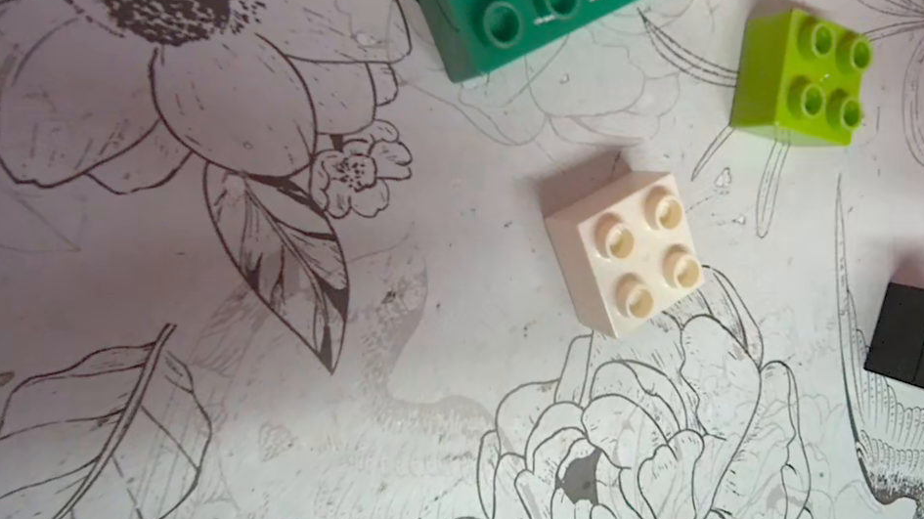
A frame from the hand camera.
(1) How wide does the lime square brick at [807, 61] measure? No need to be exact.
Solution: 4 centimetres
